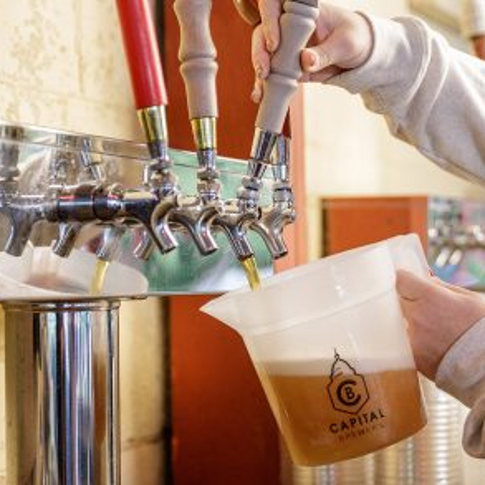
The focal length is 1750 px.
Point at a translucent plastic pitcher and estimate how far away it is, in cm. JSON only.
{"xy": [333, 351], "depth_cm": 142.4}
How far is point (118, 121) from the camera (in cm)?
187.3
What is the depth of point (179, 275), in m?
1.545
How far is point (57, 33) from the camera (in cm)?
175.7
